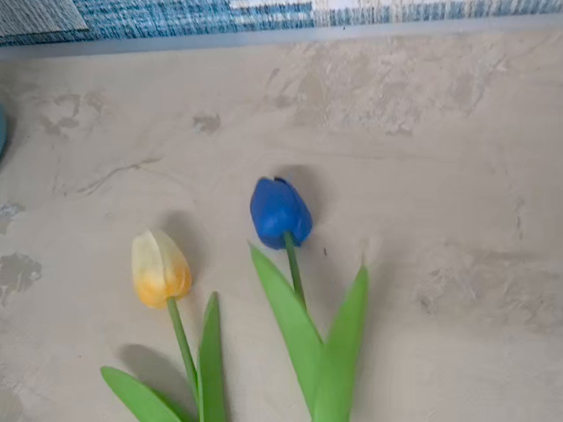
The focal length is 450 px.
Sweeping a vertical line from the image's left edge toward its right, would it reach the yellow tulip at (158, 264) before the blue tulip at (277, 209)? yes
Which side of the blue tulip at (277, 209), right or left, should a spoon go if it must sit between the blue tulip at (277, 209) and the yellow tulip at (158, 264) in the picture? left
